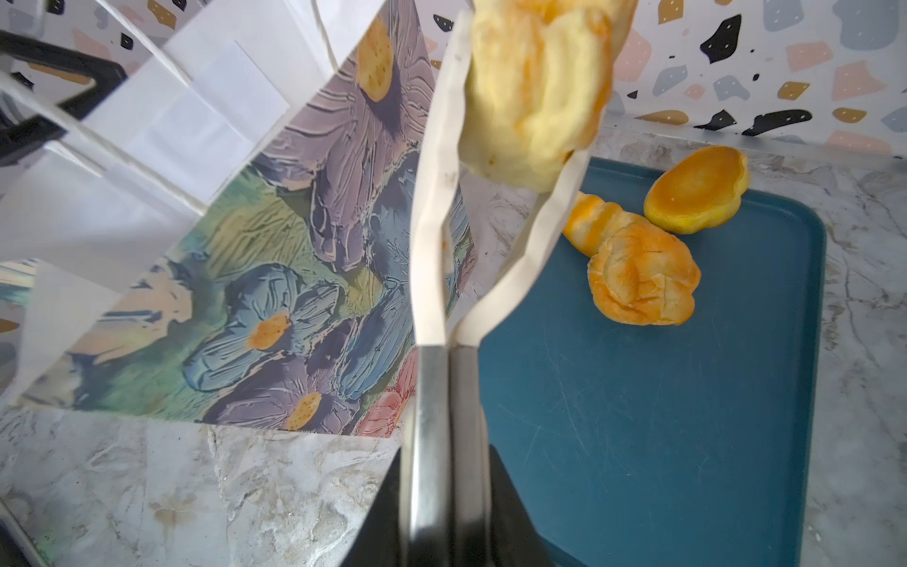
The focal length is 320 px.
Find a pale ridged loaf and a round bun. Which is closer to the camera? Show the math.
Pale ridged loaf: at (534, 83), depth ≈ 8.1 cm
Round bun: at (697, 188), depth ≈ 30.3 cm
Depths: 8.1 < 30.3
Closer to the camera: pale ridged loaf
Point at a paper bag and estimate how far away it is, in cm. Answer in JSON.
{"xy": [295, 245], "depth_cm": 13.7}
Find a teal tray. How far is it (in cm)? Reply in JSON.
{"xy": [638, 442], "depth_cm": 27.3}
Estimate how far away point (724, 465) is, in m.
0.256
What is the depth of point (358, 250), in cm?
17.3
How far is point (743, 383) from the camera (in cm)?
27.5
